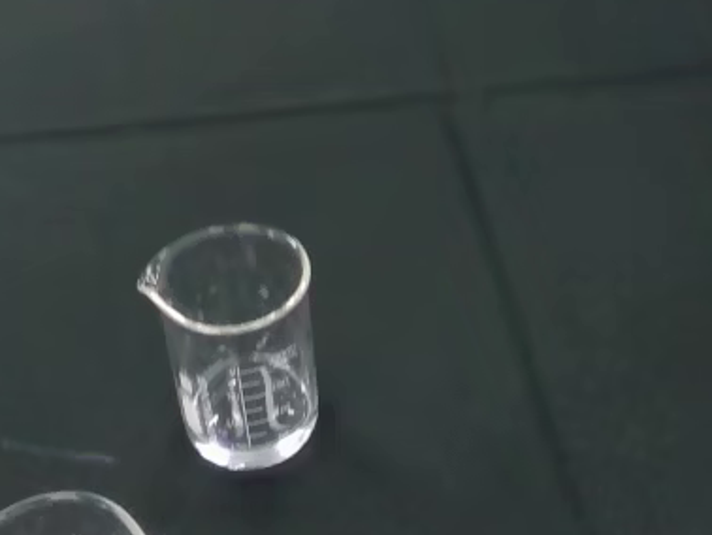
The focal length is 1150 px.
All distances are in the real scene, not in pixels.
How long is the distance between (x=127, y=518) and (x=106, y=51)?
1.521 ft

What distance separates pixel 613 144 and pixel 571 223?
0.253 feet

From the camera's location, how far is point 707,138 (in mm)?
698

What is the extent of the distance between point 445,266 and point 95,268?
0.193 meters

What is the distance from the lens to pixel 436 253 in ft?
2.075

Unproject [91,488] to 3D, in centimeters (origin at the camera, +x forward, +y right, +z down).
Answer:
(52.8, -12.1, 10.1)

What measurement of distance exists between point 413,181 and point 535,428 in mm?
189

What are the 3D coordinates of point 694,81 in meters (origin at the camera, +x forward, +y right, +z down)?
(0.739, 0.215, -0.119)

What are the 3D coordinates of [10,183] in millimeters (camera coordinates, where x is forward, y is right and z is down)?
(688, -208, -51)

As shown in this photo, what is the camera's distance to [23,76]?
769 mm

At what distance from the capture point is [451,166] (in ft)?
2.252

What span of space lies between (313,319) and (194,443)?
0.099 m

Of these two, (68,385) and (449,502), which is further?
(68,385)

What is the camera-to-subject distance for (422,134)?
710 mm

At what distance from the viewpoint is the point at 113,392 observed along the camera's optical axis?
0.568 meters

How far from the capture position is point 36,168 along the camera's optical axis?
69.7cm

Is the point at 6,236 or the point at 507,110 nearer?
the point at 6,236

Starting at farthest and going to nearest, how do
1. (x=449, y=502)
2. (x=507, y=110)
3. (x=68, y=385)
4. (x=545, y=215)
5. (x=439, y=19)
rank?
(x=439, y=19) > (x=507, y=110) > (x=545, y=215) > (x=68, y=385) > (x=449, y=502)

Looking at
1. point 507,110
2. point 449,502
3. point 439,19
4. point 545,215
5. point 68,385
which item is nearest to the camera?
point 449,502

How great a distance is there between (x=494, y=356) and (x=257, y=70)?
0.955 ft

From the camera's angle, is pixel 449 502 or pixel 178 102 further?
pixel 178 102

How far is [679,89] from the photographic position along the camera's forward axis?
28.92 inches

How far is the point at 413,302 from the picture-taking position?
606 millimetres
